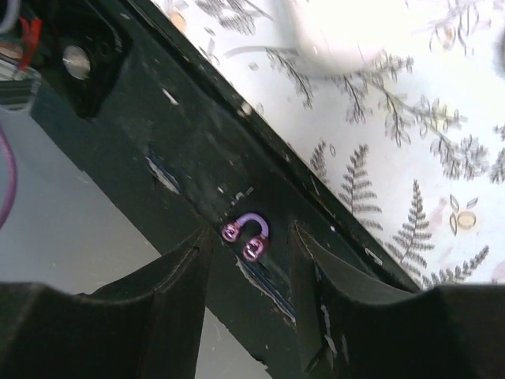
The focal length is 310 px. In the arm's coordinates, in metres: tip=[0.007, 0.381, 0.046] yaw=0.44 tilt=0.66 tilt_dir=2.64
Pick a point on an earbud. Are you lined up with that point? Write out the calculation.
Earbud: pixel (256, 245)
Where the gripper would land, going straight down: (277, 205)
Error right in the picture ~ -0.011 m
Error up in the picture ~ -0.027 m
Picture right, in the arm's axes = (cos(yaw), sin(yaw)) = (cos(0.44), sin(0.44)) = (0.905, 0.426)
Picture up, in the arm's axes = (-sin(yaw), cos(yaw)) = (-0.426, 0.905)
Move = error right * picture right + error up * picture up = -0.011 * (0.905, 0.426) + (-0.027) * (-0.426, 0.905) = (0.002, -0.029) m
Goal = tip + move = (0.007, 0.381) + (0.002, -0.029) = (0.009, 0.352) m
Distance to move = sqrt(0.002**2 + (-0.029)**2) = 0.029 m
Lined up (within 0.02 m)? 0.029 >= 0.02, so no
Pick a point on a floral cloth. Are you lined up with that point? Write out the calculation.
Floral cloth: pixel (402, 136)
Where the gripper would land, going straight down: (277, 205)
Error right in the picture ~ 0.060 m
Error up in the picture ~ 0.046 m
Picture right, in the arm's axes = (cos(yaw), sin(yaw)) = (cos(0.44), sin(0.44)) = (0.905, 0.426)
Picture up, in the arm's axes = (-sin(yaw), cos(yaw)) = (-0.426, 0.905)
Move = error right * picture right + error up * picture up = 0.060 * (0.905, 0.426) + 0.046 * (-0.426, 0.905) = (0.035, 0.067) m
Goal = tip + move = (0.007, 0.381) + (0.035, 0.067) = (0.042, 0.448) m
Distance to move = sqrt(0.035**2 + 0.067**2) = 0.076 m
Lined up (within 0.02 m)? 0.076 >= 0.02, so no
